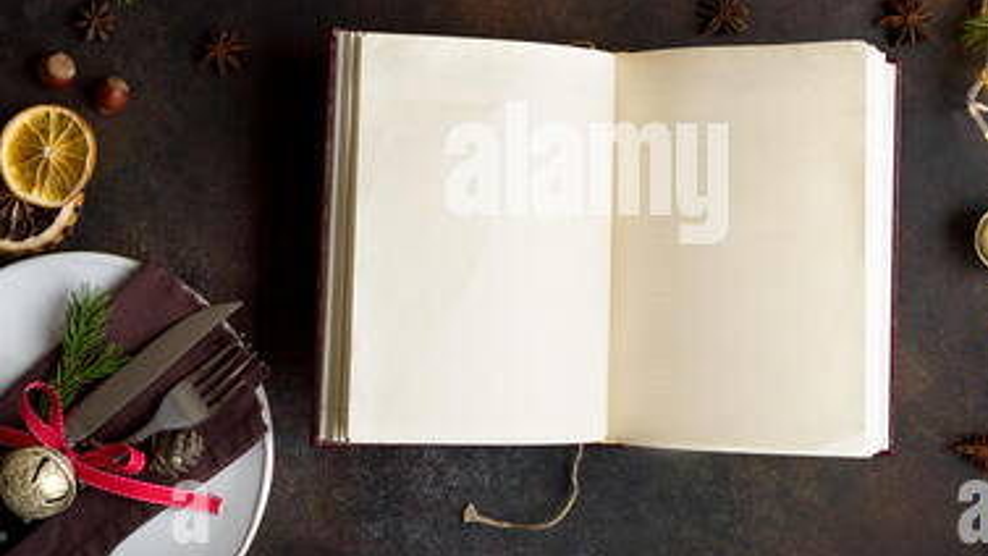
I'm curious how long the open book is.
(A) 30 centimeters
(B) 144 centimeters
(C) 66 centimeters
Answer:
A
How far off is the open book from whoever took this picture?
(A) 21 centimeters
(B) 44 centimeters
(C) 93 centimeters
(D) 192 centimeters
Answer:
C
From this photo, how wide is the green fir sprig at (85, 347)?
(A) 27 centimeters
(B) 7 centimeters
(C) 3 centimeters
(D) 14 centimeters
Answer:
C
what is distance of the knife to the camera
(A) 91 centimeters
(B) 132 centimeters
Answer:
A
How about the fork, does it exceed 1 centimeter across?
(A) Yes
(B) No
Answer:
A
